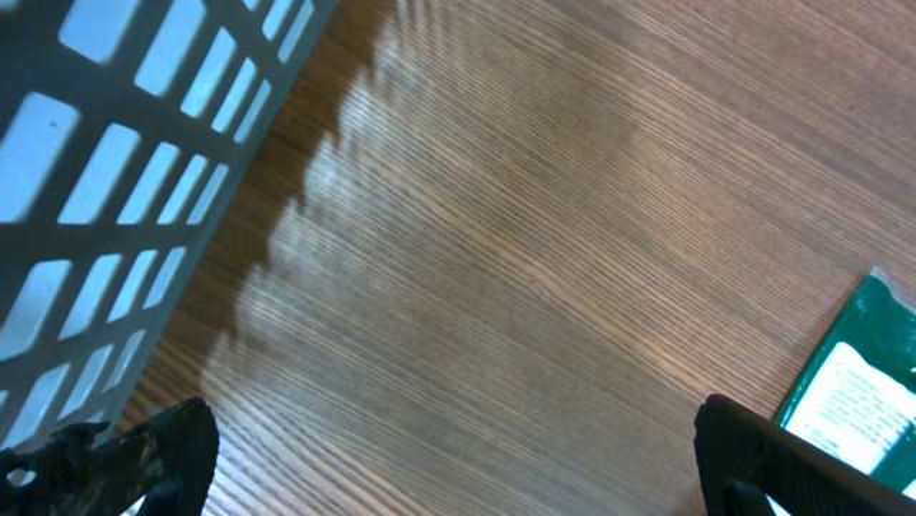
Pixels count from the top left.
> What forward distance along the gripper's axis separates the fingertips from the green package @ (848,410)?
The green package @ (848,410): 10.8cm.
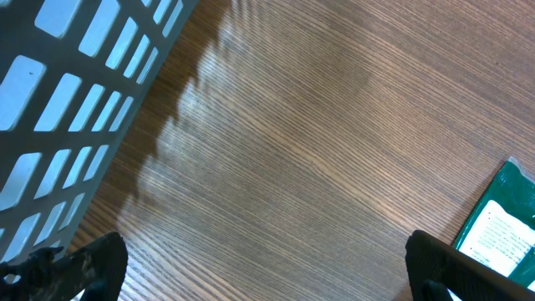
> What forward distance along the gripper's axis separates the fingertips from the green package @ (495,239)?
The green package @ (495,239): 10.8cm.
